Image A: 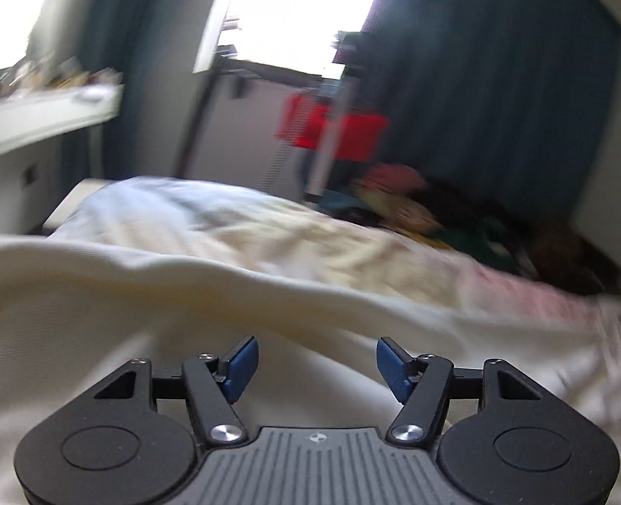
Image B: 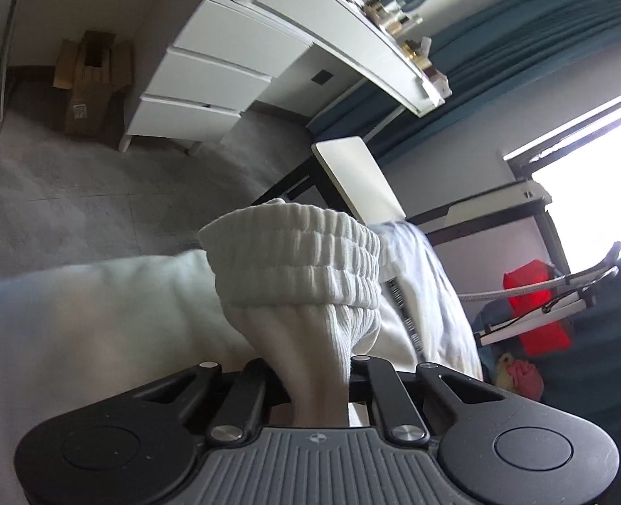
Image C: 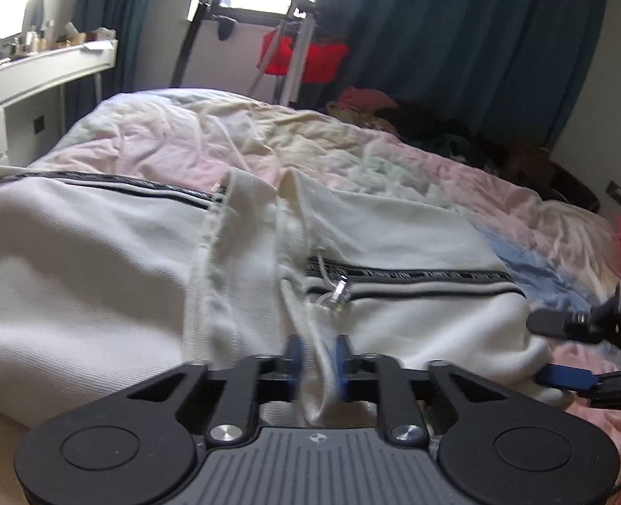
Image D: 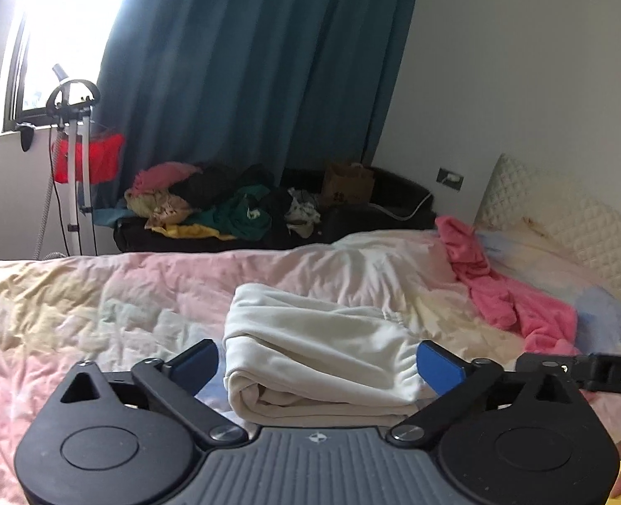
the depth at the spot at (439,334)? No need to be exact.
0.7 m
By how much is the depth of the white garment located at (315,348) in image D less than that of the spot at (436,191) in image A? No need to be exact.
0.8 m
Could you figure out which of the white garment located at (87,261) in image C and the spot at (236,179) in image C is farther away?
The spot at (236,179) in image C
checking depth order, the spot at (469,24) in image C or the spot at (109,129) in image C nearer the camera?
The spot at (109,129) in image C
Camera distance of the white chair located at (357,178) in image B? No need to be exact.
1.0 m
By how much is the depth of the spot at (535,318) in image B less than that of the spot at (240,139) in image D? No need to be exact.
0.8 m
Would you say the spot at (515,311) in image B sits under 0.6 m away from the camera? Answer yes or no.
No
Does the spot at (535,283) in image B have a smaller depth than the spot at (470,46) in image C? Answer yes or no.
Yes
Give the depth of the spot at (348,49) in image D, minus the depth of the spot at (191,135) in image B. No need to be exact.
0.7 m
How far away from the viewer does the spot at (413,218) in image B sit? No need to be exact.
1.1 m
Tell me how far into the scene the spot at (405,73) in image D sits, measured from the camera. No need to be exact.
1.8 m
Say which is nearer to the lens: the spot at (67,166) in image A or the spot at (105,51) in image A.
The spot at (105,51) in image A
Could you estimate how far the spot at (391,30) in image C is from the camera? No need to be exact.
1.3 m
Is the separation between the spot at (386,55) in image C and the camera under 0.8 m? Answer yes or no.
No
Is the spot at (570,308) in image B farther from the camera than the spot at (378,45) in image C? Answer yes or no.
No
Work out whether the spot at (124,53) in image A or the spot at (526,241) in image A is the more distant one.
The spot at (526,241) in image A
